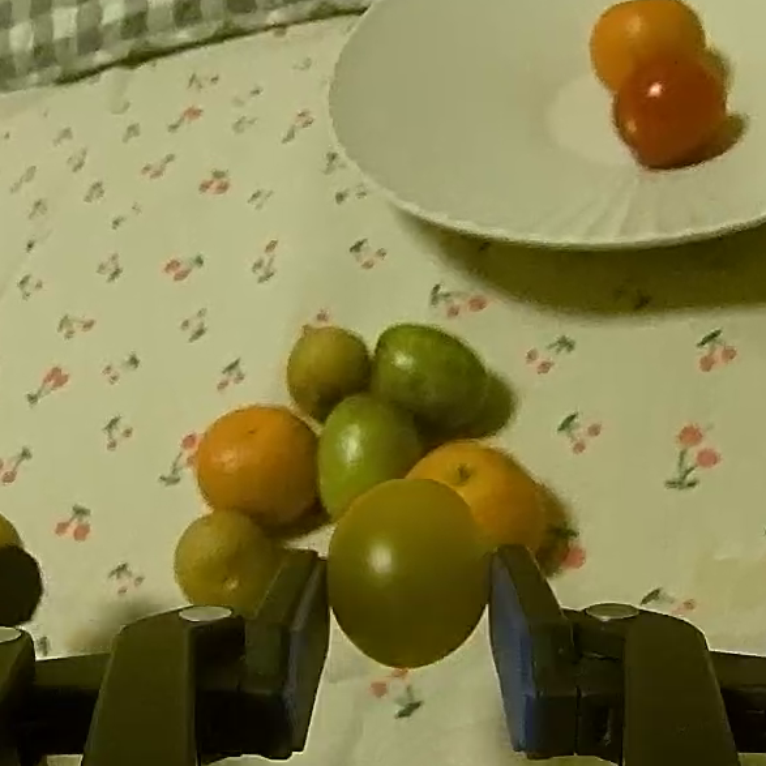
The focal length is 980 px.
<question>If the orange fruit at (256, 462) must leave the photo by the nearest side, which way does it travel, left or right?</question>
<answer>Left</answer>
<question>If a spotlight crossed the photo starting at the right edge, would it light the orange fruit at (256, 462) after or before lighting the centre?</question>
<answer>After</answer>
